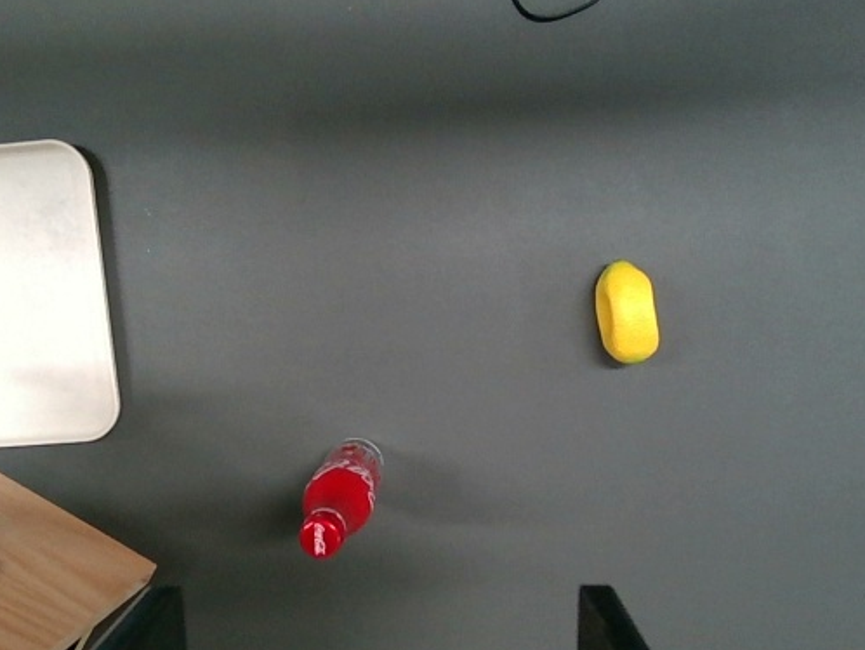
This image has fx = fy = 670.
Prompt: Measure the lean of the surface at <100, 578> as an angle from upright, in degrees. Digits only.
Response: 1

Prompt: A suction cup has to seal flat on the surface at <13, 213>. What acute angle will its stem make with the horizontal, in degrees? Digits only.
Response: 89

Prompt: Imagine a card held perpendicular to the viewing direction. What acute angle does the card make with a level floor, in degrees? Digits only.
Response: 2

